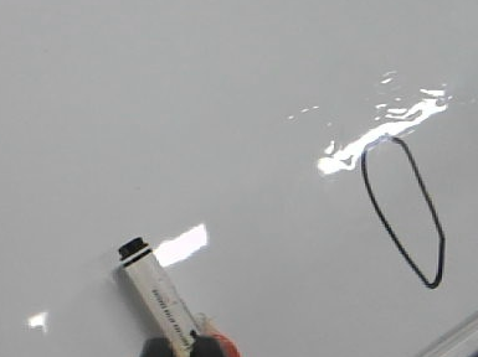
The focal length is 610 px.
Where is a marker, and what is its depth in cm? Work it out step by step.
Position in the image: (157, 289)
Opposite edges: (149, 308), (176, 292)
Apparent size = √((176 − 149)² + (308 − 292)²) = 31 px
Physical size ≈ 1.4 cm
Depth = focal length × physical size ÷ apparent size = 610 × 1.4 ÷ 31 = 27.5 cm
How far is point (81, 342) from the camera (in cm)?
27.7
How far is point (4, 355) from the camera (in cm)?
26.7
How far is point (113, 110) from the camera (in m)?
0.295
